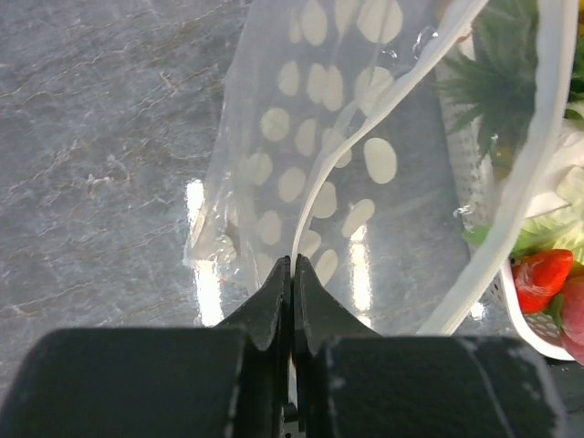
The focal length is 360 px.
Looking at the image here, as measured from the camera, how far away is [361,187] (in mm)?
353

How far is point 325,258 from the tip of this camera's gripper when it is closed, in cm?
21.0

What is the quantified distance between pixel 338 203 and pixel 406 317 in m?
0.144

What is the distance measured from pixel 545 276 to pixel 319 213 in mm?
188

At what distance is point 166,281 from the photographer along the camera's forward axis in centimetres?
33.8

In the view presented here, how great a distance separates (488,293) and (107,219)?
39.6cm

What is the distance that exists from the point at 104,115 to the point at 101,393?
340 mm

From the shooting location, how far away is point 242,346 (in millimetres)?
37

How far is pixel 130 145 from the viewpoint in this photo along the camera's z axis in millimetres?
319

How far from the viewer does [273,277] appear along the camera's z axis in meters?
0.121

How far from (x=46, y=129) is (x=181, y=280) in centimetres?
17.7

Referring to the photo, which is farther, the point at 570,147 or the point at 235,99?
the point at 235,99

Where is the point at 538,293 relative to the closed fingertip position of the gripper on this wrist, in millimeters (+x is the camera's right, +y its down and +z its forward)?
(183, 36, 115)

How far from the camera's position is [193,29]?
1.036 feet

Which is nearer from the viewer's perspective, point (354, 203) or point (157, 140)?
point (157, 140)

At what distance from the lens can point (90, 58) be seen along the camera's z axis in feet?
1.006

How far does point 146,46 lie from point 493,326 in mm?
451

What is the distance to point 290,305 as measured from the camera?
10.1 centimetres

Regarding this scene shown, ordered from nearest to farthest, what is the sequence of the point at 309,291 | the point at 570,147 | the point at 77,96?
the point at 309,291 → the point at 570,147 → the point at 77,96

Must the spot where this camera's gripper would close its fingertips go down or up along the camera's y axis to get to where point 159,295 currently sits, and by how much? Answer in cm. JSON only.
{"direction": "down", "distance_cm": 5.2}

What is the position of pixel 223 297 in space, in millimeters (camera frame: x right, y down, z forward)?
(-72, 74, 347)

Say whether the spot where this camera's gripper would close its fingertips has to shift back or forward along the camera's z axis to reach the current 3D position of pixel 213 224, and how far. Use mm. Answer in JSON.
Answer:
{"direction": "forward", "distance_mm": 187}

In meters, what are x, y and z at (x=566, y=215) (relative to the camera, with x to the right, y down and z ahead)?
(0.179, -0.003, 0.235)

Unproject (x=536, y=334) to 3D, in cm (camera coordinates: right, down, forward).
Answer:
(20.5, 9.8, 30.4)

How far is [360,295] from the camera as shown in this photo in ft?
1.205

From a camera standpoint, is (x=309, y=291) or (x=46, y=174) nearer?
(x=309, y=291)

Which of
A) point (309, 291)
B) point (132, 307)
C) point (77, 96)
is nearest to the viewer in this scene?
point (309, 291)
